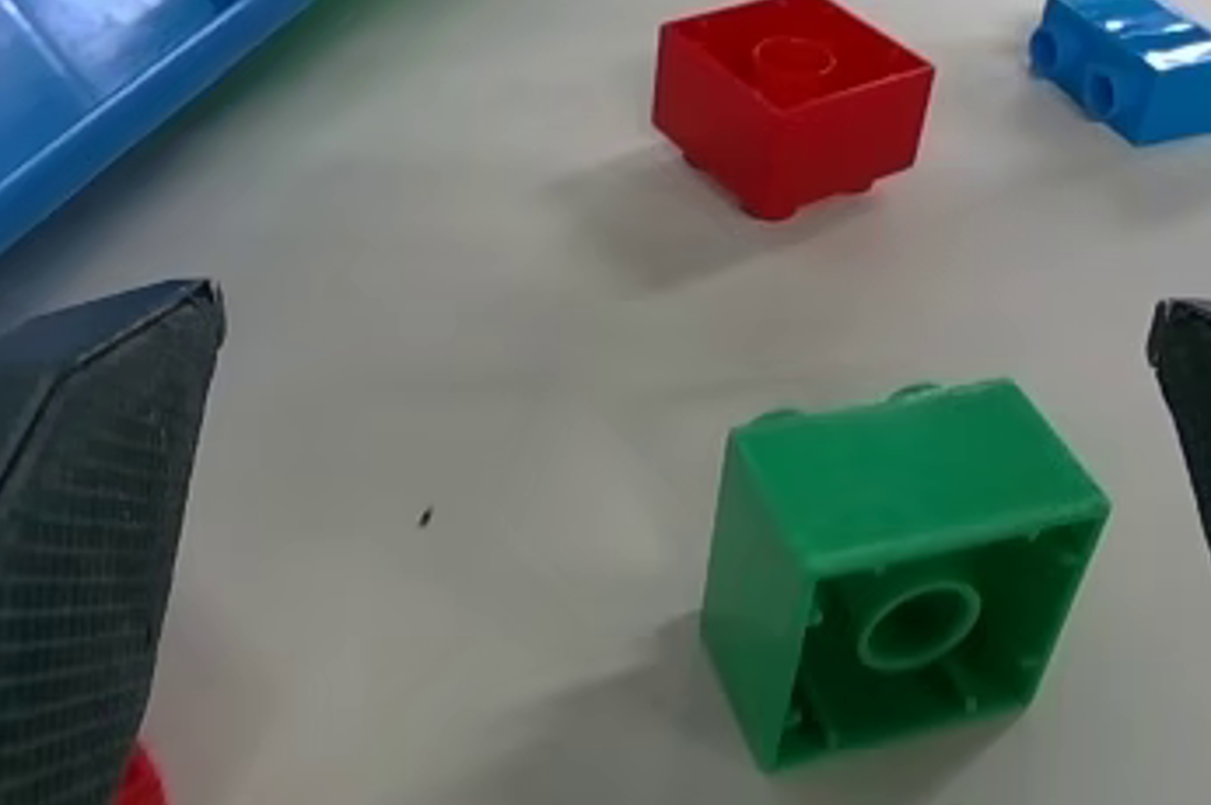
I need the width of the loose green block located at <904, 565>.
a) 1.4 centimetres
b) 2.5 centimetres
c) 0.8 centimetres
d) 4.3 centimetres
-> d) 4.3 centimetres
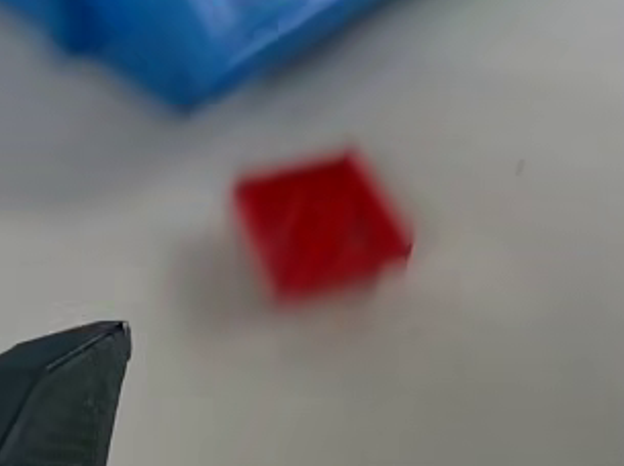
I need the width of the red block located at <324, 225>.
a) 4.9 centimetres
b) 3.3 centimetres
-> b) 3.3 centimetres
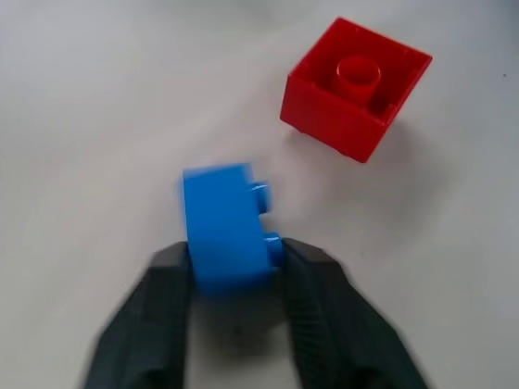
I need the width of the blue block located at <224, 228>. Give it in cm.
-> 1.9 centimetres
